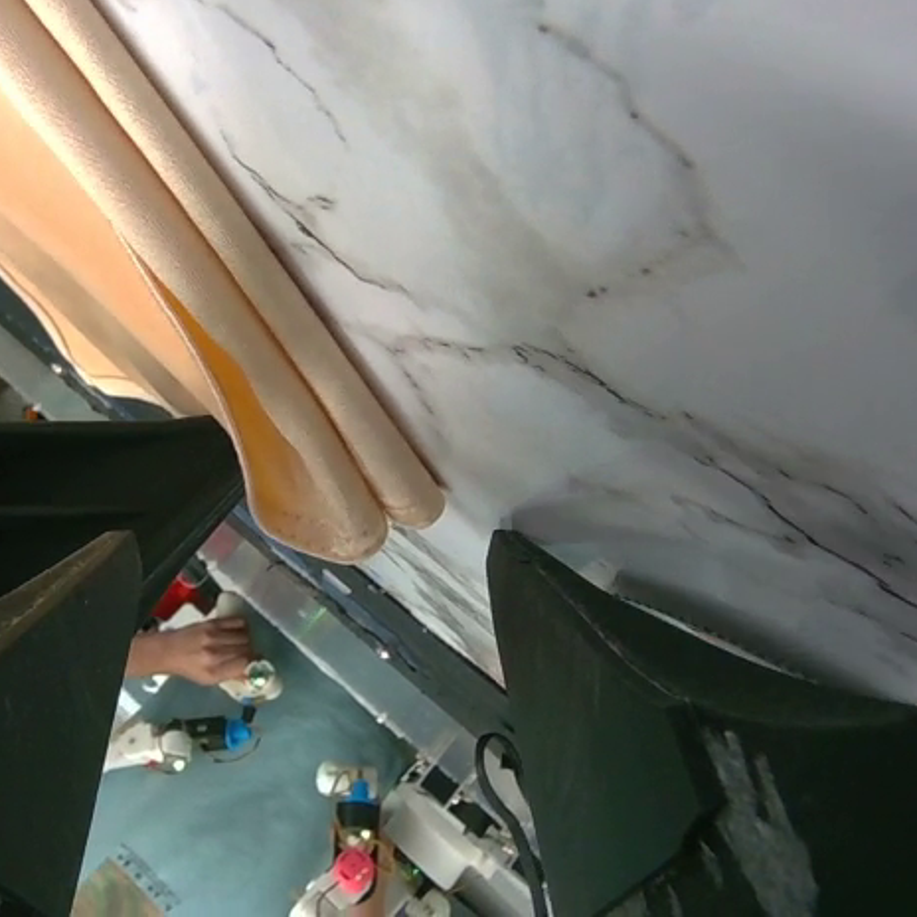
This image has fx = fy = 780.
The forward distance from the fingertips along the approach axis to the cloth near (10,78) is 31 mm.
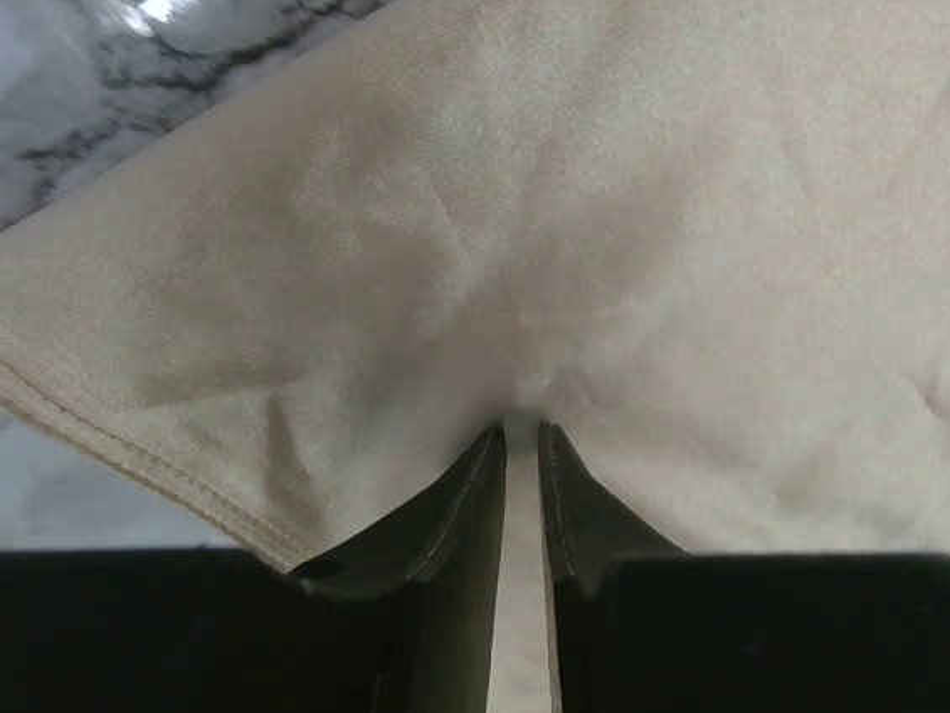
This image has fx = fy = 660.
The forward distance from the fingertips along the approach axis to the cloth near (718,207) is 23 mm.
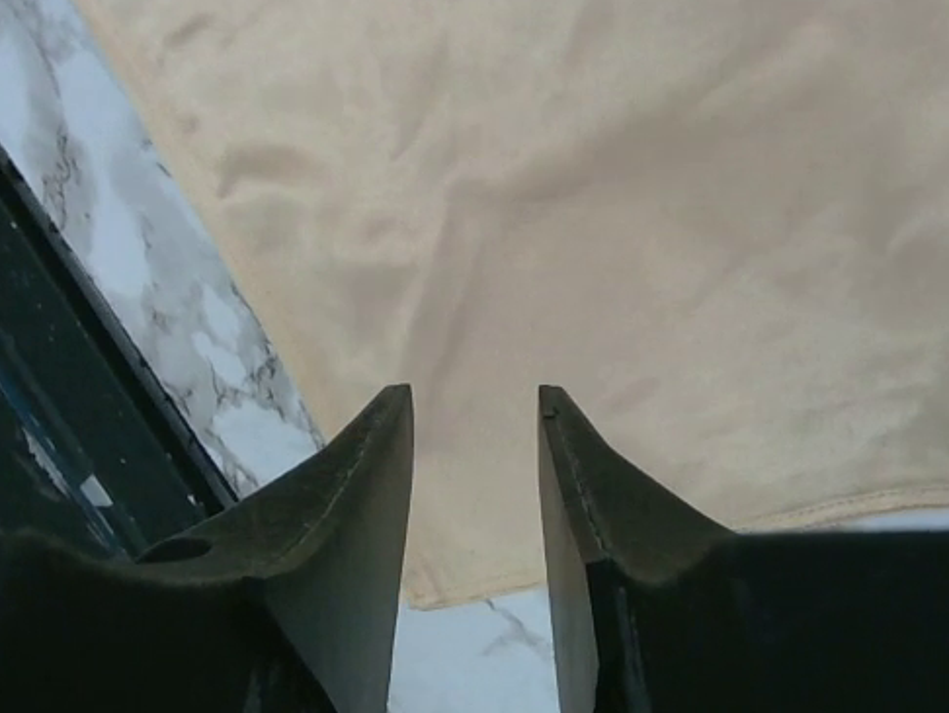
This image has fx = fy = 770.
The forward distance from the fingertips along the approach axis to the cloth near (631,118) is 104 mm.
